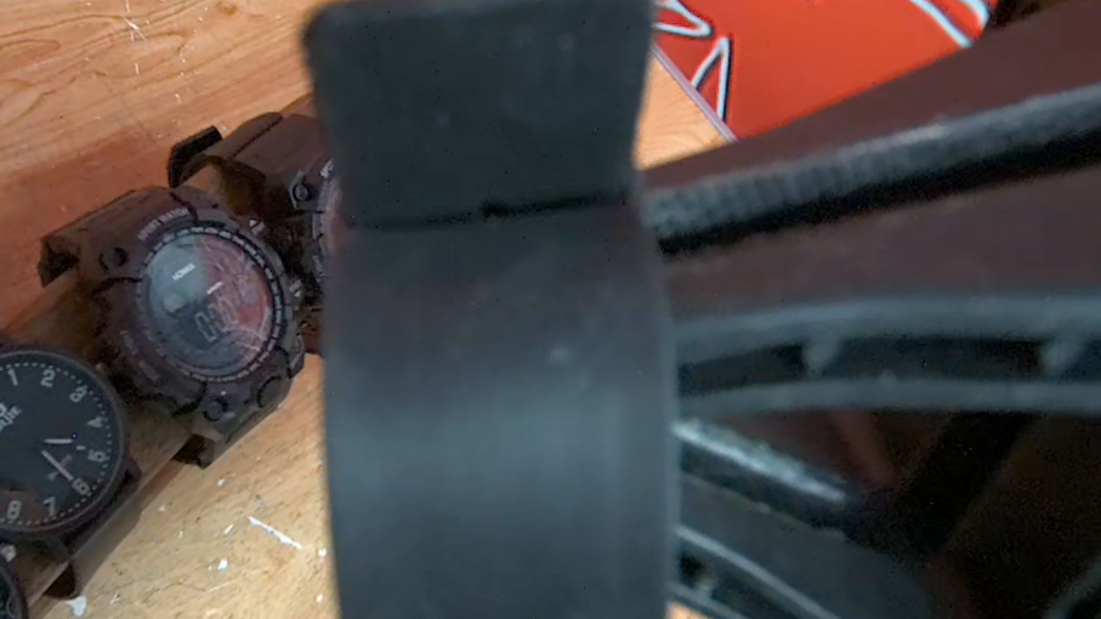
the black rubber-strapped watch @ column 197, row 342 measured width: 6.3 centimeters.
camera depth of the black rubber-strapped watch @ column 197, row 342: 19.8 centimeters.
